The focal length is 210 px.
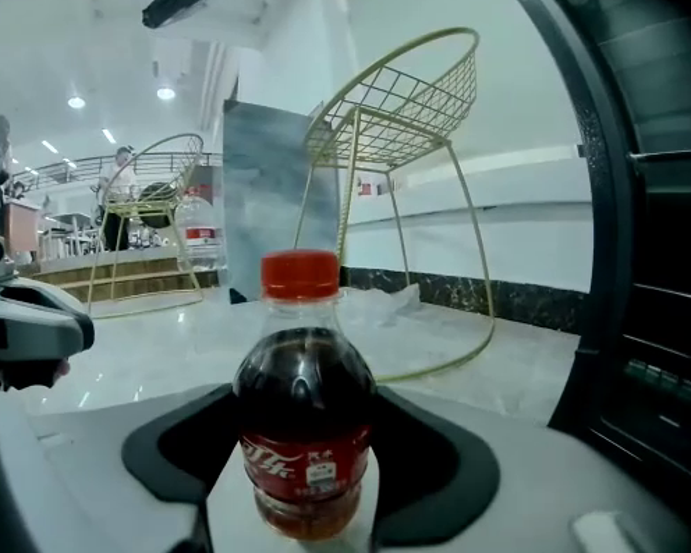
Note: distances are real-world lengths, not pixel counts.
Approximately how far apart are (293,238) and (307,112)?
901 mm

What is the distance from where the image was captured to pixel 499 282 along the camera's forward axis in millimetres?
523

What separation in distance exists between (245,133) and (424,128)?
2.233 ft

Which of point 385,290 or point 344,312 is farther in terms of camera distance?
point 385,290

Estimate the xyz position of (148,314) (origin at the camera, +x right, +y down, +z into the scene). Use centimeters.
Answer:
(-68.9, 13.2, 54.4)

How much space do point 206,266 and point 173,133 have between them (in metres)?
6.62

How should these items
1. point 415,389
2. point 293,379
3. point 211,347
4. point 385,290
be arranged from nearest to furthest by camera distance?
point 293,379 < point 415,389 < point 211,347 < point 385,290

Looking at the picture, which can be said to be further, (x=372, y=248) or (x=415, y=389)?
(x=372, y=248)

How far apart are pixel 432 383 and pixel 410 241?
1.792 feet

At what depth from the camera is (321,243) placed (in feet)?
3.07

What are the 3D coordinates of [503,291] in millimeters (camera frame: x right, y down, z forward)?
(421, 37, 513)

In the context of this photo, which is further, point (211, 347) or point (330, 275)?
point (211, 347)

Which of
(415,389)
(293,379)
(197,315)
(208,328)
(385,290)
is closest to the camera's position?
(293,379)

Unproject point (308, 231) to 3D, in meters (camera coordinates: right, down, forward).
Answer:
(-0.156, -0.194, 0.893)

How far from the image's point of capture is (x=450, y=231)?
24.71 inches

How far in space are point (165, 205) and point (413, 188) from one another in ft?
3.47

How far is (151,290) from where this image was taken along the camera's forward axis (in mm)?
876

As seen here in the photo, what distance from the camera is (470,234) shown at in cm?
58.0

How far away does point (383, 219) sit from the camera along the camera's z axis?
2.685 feet

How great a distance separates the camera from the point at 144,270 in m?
1.05

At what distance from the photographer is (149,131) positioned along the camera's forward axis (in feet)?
12.34

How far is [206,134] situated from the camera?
4721 millimetres

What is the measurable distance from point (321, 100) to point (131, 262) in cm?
160.2
